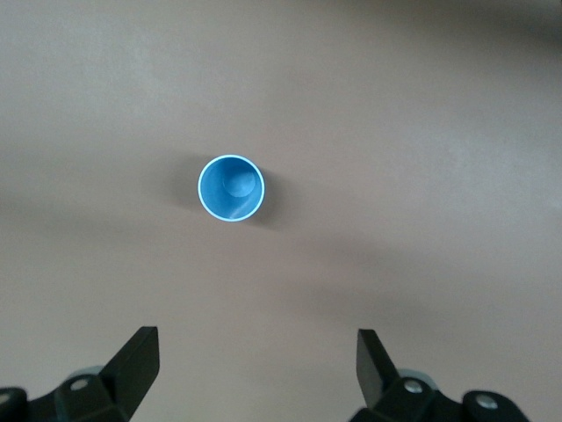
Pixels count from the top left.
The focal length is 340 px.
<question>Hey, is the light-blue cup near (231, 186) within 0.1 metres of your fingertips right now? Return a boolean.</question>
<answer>false</answer>
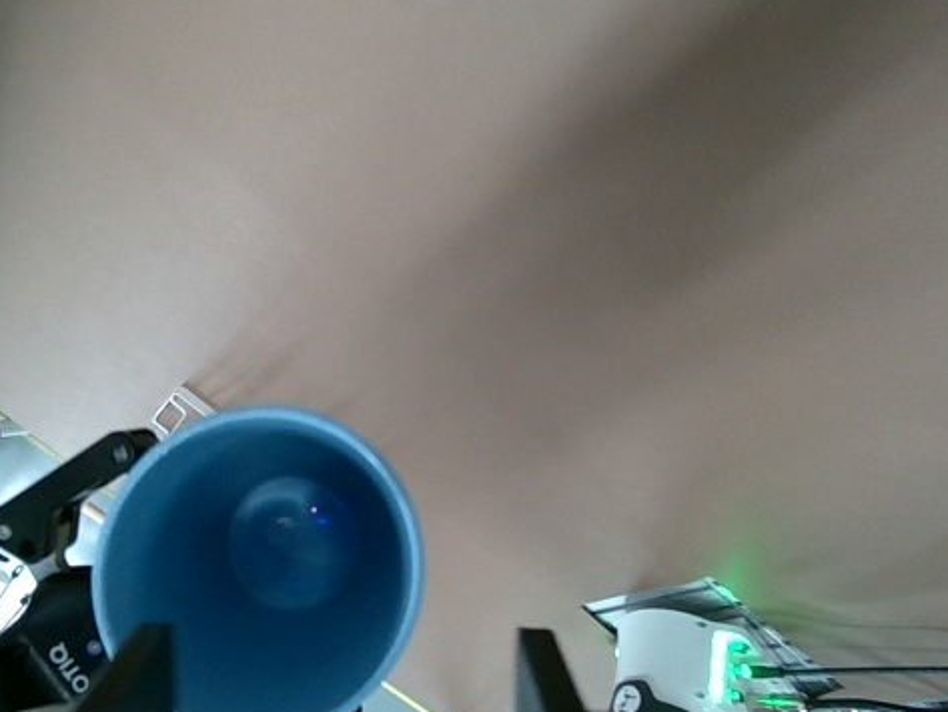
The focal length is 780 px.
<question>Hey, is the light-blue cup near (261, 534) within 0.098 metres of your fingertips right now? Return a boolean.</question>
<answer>true</answer>
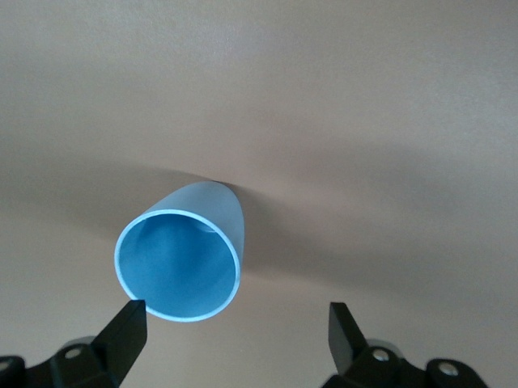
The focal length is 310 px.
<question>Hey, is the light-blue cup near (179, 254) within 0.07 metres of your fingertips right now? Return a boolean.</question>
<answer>false</answer>
